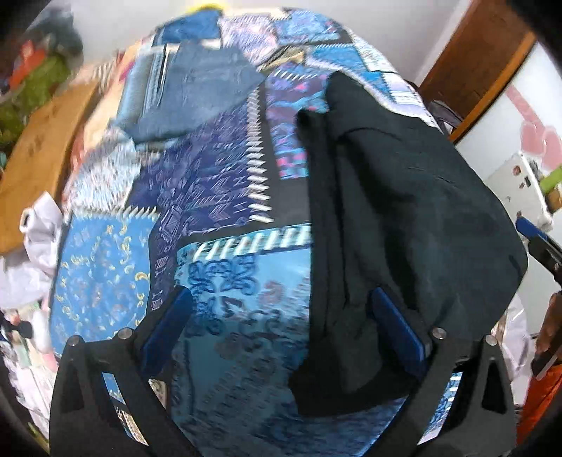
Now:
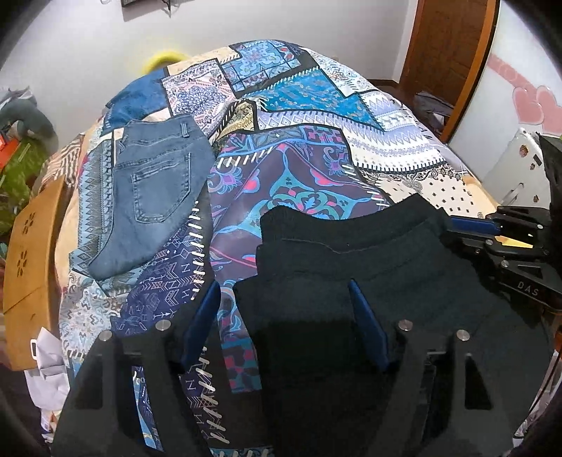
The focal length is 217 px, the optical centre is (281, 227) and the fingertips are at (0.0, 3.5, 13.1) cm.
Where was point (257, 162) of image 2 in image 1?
[305, 79]
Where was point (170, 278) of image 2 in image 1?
[225, 127]
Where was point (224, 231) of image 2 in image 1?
[279, 104]
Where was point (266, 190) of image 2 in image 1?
[311, 93]
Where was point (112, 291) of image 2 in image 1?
[145, 152]
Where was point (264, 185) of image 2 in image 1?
[310, 90]
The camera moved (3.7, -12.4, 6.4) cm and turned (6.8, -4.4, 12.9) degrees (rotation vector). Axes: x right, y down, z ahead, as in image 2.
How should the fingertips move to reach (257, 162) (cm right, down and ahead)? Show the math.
Same point in image 1: (305, 79)
Lens distortion: too large to triangulate
Depth by eye ≈ 23.2 cm
Right of the camera ≈ -2.6 cm
Down from the camera ≈ -7.2 cm
From the fingertips = (right, down, depth) − fingertips = (-2.6, -7.2, 23.2) − (0.0, 3.5, 13.1) = (-2.6, -10.7, 10.1) cm
Between the fingers? no
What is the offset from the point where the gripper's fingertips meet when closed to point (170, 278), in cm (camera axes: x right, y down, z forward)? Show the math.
Same point in image 1: (225, 127)
Lens distortion: too large to triangulate
Depth by eye ≈ 18.6 cm
Right of the camera ≈ -10.8 cm
Down from the camera ≈ 5.0 cm
From the fingertips = (right, down, depth) − fingertips = (-10.8, 5.0, 18.6) − (0.0, 3.5, 13.1) = (-10.8, 1.5, 5.5) cm
Between the fingers? no
